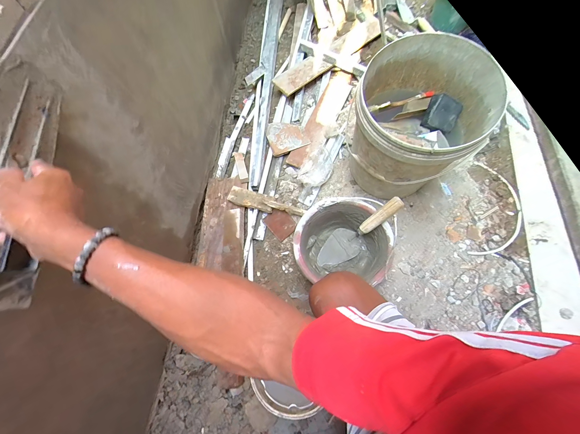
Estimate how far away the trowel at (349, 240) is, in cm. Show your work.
Opposite edges: (317, 254), (403, 206)
Actual size ≈ 27.8 cm
Size in pixels = √((403 - 317)² + (254 - 206)²) = 98 px
Focal length ≈ 260 px
Depth = focal length · actual size / size in pixels = 260 · 27.8 / 98 = 73.8 cm
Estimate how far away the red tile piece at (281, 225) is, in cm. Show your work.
Opposite edges: (268, 213), (289, 236)
Actual size ≈ 10.5 cm
Size in pixels = √((289 - 268)² + (236 - 213)²) = 31 px
Depth = focal length · actual size / size in pixels = 260 · 10.5 / 31 = 88.1 cm
